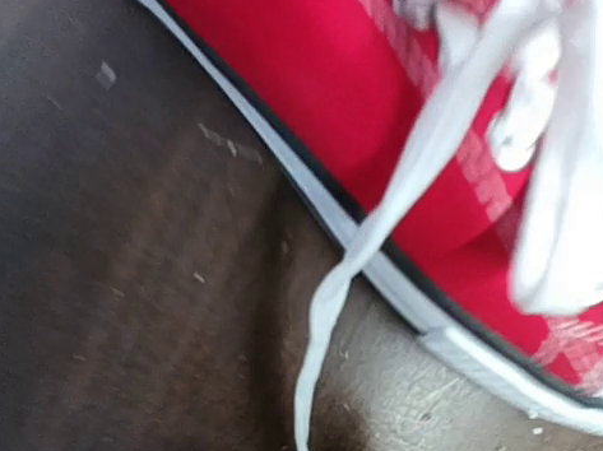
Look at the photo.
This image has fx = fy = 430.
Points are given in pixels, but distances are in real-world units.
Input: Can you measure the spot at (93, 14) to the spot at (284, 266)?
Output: 9.8 centimeters.
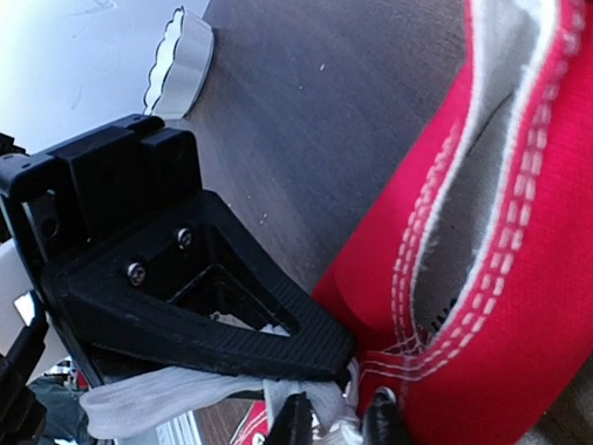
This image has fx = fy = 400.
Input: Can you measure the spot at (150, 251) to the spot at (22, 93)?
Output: 60.3 centimeters.
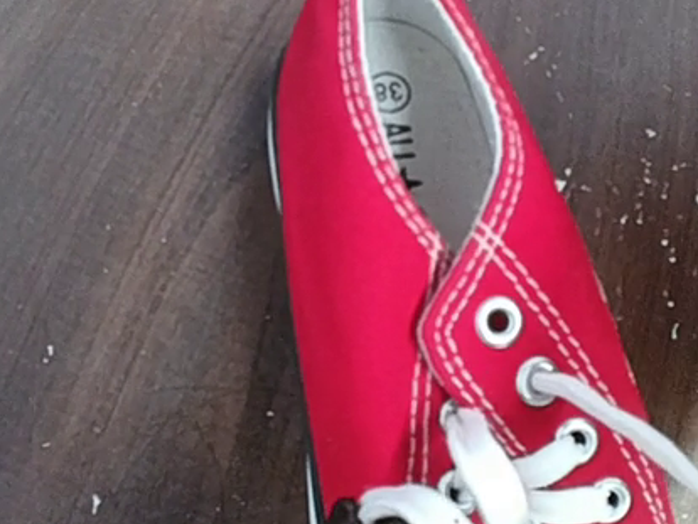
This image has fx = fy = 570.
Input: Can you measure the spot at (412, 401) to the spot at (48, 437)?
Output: 11.4 centimeters.
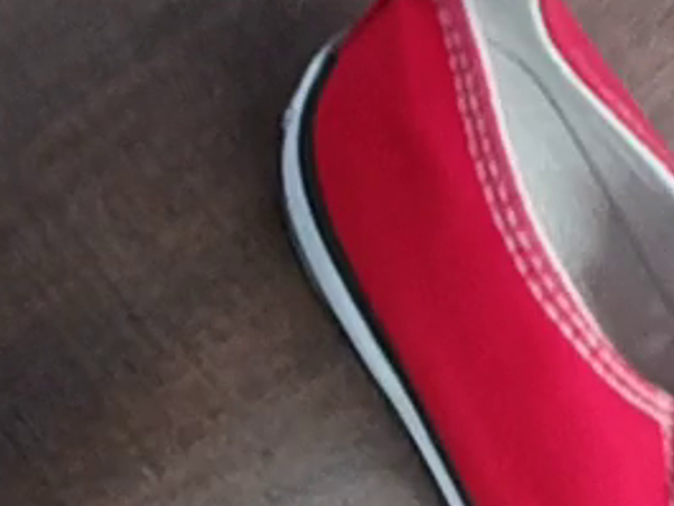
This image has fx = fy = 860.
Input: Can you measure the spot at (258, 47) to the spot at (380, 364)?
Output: 7.2 centimeters.
